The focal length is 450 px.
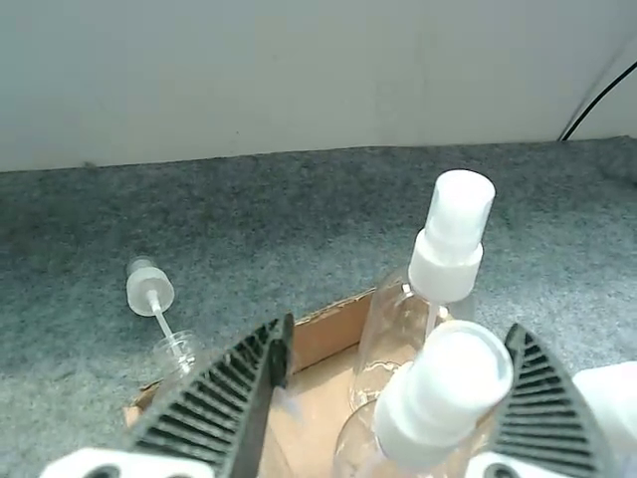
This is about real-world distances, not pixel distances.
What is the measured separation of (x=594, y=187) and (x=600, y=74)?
100 millimetres

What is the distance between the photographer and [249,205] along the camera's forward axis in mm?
330

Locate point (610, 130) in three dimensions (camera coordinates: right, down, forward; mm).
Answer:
(275, -107, 441)

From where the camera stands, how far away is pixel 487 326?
279 mm

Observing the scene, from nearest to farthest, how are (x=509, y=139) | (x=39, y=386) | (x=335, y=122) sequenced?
1. (x=39, y=386)
2. (x=335, y=122)
3. (x=509, y=139)

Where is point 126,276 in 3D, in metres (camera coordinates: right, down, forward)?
(-0.125, 0.023, 0.278)

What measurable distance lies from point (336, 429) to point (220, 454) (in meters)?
0.158

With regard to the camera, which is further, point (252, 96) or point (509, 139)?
point (509, 139)

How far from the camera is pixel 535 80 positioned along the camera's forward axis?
382 millimetres

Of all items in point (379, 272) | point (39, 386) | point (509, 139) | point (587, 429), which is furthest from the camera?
point (509, 139)

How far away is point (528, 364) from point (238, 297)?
0.204 m

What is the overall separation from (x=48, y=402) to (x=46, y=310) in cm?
5.8

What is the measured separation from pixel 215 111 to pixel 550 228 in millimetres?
270

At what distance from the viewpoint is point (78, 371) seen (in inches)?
9.23

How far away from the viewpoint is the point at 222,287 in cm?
28.0

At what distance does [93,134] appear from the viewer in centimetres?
32.8

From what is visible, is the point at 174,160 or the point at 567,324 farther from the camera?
the point at 174,160

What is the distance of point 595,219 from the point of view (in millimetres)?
358

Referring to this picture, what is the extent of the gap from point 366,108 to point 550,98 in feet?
0.558

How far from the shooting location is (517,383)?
92 millimetres

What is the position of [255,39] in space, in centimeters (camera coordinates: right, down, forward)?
(-5.1, -13.5, 30.4)

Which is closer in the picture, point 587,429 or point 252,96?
point 587,429

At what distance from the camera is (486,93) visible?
0.380 meters
